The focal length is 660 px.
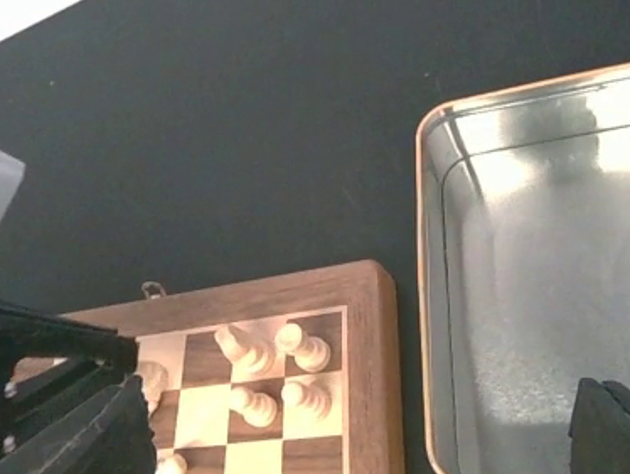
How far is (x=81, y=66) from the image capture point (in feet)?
1.874

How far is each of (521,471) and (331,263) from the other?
0.148 metres

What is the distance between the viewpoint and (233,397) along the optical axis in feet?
1.061

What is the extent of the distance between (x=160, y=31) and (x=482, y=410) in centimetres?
40.3

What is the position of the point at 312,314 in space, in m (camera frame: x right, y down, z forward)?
(-0.001, 0.039, 0.343)

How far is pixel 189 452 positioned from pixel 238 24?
32.3 centimetres

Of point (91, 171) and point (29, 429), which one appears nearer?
point (29, 429)

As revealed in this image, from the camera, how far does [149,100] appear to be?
20.14 inches

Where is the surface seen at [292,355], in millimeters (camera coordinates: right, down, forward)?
(-11, 59, 337)

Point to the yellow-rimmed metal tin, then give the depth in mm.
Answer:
[427,290], 291 mm

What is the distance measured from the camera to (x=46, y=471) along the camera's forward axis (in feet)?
0.229

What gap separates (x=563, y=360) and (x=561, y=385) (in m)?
0.012

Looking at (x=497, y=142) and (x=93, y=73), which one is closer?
(x=497, y=142)

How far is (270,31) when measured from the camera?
1.610ft

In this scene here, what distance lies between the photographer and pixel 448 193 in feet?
1.190

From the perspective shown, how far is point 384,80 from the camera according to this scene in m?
0.424

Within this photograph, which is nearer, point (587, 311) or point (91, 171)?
point (587, 311)

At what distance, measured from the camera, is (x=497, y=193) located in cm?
35.6
